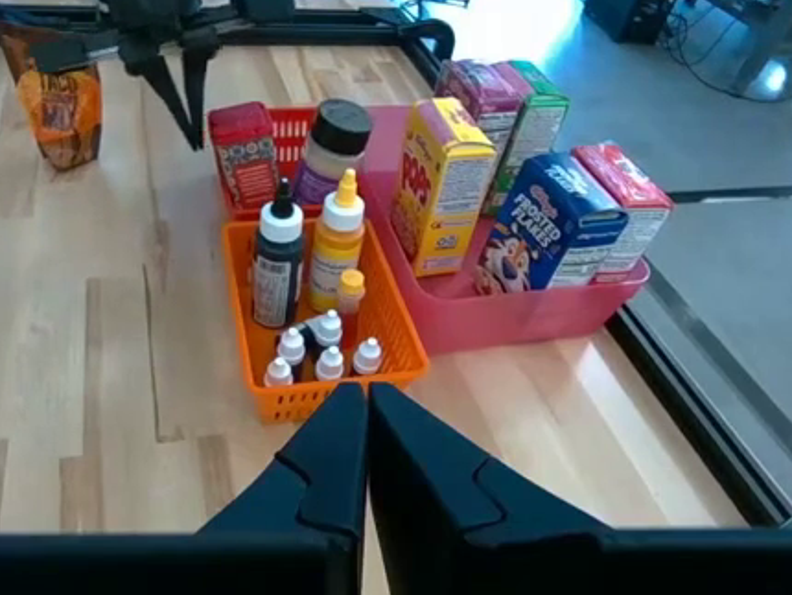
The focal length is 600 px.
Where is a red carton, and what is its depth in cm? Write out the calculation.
Location: (632, 188)
Endpoints: (617, 145), (637, 264)
Apparent size = sqrt((637 - 617)**2 + (264 - 145)**2) = 121 px
Physical size ~ 8.9 cm
Depth = focal length * physical size / apparent size = 600 * 8.9 / 121 = 44.1 cm
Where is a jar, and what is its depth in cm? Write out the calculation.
Location: (334, 148)
Endpoints: (314, 204), (351, 101)
Apparent size = sqrt((351 - 314)**2 + (204 - 101)**2) = 109 px
Physical size ~ 8.1 cm
Depth = focal length * physical size / apparent size = 600 * 8.1 / 109 = 44.6 cm
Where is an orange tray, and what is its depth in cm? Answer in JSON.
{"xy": [284, 404], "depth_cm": 37.1}
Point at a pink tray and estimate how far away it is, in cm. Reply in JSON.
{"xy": [465, 321], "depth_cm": 42.2}
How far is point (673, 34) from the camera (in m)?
3.14
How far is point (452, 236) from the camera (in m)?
0.47
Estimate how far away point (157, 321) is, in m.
0.44
